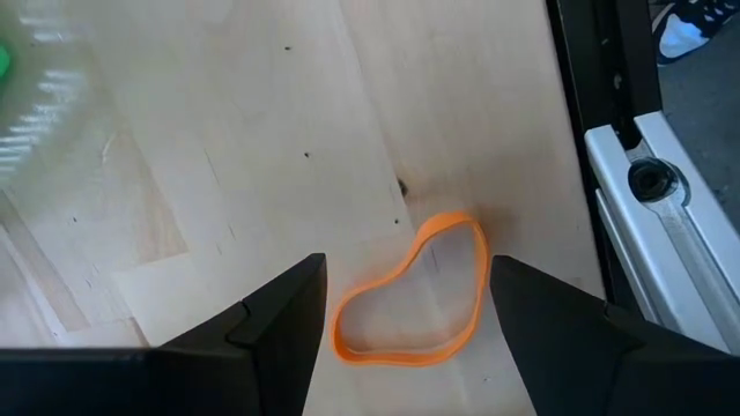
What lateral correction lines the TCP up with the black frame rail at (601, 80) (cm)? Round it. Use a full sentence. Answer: To be in line with the black frame rail at (601, 80), the fingertips should slide 5 cm right.
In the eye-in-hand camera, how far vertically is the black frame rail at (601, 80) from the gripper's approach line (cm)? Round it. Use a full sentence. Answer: In the tool frame, the up-or-down offset from the tool line to the black frame rail at (601, 80) is 5 cm up.
